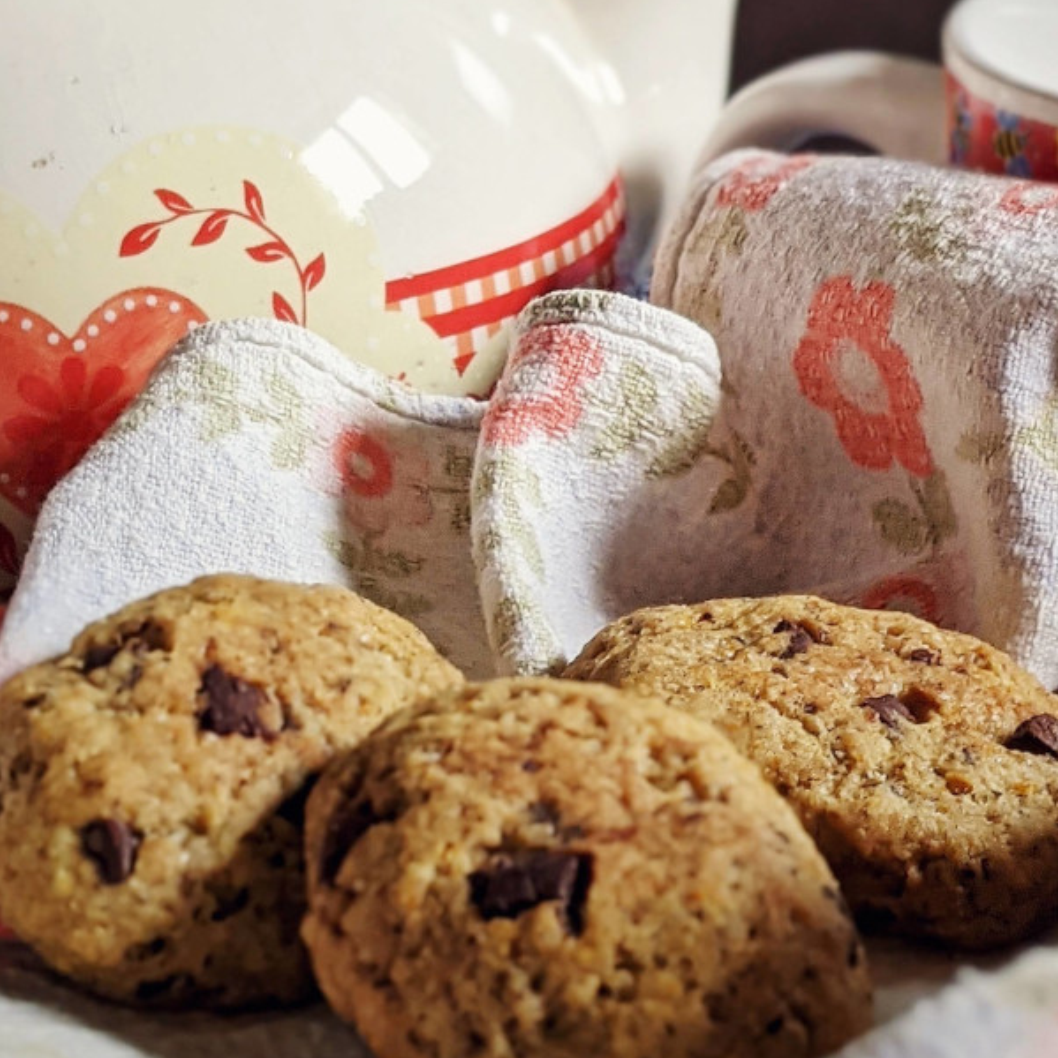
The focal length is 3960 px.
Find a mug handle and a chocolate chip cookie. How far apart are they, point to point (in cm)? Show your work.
Mug handle: at (841, 108), depth ~ 55.7 cm
Chocolate chip cookie: at (573, 894), depth ~ 38.7 cm
Difference across the image ~ 8.4 cm
Depth difference = 55.7 - 38.7 = 17.0 cm
Distance = sqrt(difference across the image**2 + depth difference**2) = sqrt(8.4**2 + 17.0**2) = 19.0 cm
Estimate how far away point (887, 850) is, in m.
0.412
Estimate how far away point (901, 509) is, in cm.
48.2
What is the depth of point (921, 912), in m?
0.413
